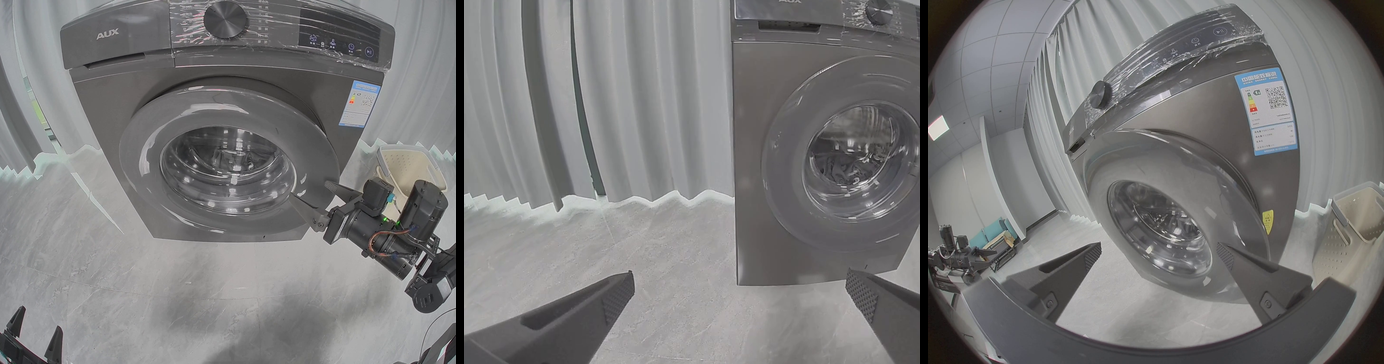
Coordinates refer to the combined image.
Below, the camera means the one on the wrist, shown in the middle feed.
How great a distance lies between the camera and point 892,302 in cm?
5.4

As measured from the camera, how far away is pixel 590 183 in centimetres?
120.9

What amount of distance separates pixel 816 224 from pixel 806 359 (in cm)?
37.4

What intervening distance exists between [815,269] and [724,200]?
63.7 cm

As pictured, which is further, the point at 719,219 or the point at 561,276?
the point at 719,219

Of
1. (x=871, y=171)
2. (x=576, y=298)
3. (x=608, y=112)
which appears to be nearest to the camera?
(x=576, y=298)

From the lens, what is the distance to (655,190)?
1.210 m

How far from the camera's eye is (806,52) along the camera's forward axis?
13.67 inches

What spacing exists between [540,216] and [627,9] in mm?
1179

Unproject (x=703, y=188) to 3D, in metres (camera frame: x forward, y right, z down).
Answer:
(1.212, 0.058, 0.040)

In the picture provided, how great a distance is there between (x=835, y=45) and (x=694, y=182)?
0.924m

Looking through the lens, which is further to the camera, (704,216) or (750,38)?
(704,216)

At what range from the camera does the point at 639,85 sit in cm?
96.0

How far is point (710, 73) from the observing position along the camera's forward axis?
886 millimetres

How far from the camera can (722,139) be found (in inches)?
39.86

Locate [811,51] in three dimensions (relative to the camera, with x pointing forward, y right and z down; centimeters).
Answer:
(34.4, 22.0, -24.9)

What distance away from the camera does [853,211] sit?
19.83 inches
